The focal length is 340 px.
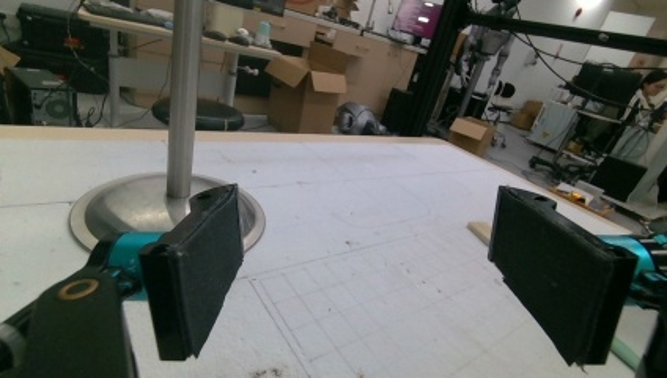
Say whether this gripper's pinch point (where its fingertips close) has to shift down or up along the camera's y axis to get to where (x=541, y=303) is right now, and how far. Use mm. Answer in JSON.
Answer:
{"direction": "down", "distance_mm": 18}

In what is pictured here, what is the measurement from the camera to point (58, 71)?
82.29 inches

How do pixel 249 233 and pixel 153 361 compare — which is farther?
pixel 249 233

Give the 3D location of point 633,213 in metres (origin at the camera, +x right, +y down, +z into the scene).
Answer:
(2.397, 0.200, 2.709)

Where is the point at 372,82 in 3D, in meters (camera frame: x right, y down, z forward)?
(0.357, -0.983, 3.177)

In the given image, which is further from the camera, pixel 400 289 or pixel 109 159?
pixel 109 159

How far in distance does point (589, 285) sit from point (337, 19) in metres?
3.21

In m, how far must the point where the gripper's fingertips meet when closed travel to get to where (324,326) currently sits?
0.14

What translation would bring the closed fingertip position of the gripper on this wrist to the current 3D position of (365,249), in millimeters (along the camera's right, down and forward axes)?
(20, 49, 202)

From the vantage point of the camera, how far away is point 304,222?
332 mm

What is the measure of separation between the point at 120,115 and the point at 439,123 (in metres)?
2.97

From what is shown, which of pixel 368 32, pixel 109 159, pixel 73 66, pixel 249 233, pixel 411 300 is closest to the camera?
pixel 411 300

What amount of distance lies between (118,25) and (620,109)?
3.85m

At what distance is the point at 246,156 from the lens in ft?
1.44

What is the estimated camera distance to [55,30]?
2031 mm

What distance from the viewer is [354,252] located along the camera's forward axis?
1.010ft

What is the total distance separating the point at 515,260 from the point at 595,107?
4.02 meters

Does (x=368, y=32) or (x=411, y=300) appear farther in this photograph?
(x=368, y=32)

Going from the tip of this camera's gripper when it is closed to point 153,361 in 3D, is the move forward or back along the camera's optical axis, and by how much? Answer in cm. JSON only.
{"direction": "forward", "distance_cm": 6.3}

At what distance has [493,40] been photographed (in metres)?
3.15

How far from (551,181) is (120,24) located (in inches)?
130.22

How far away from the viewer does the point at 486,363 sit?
0.754ft

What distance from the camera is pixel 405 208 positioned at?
0.42m

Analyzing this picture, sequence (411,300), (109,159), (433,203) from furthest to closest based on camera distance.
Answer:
(433,203) > (109,159) > (411,300)

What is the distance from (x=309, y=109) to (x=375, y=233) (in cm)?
206.2

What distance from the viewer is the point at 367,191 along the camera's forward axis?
43.5 centimetres

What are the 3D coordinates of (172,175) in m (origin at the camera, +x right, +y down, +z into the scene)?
(-0.130, -0.010, 0.274)
